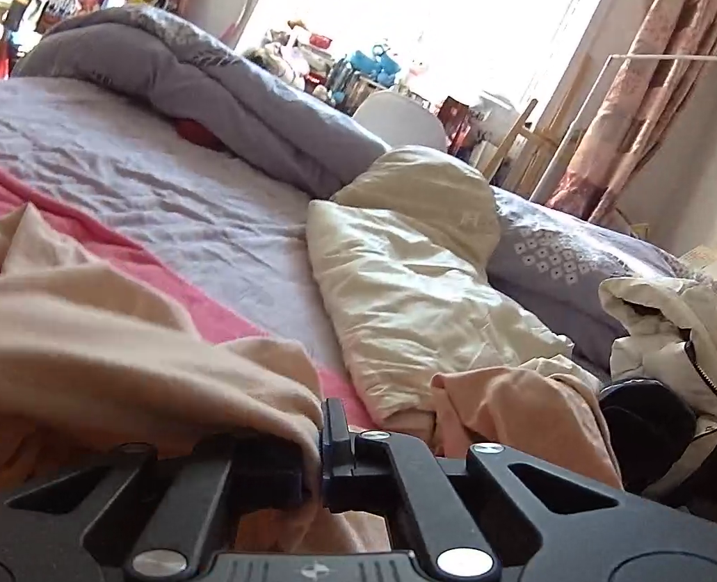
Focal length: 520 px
Prompt: Give me the depth of point column 527, row 125. Reply in plain English.
Response: From where the picture was taken, point column 527, row 125 is about 2204 millimetres away.

Prompt: Give me the depth of point column 285, row 70. Reply in plain English.
Response: Point column 285, row 70 lies at roughly 2370 millimetres from the camera.

Prompt: Quick one: depth of point column 128, row 241? Reply in plain English.
Response: From the look of it, point column 128, row 241 is 414 millimetres from the camera.

Prompt: Guess how far point column 7, row 104 is from the lens. Reply in plain English.
Response: In camera coordinates, point column 7, row 104 has a depth of 561 millimetres.

Prompt: distance camera point column 259, row 261
Reply in plain English.
Response: Point column 259, row 261 sits 558 millimetres from the camera.

Prompt: Determine the distance from point column 259, row 261 to point column 527, row 125. Reply in plain English.
Response: A string stretched from point column 259, row 261 to point column 527, row 125 would measure 2002 millimetres.

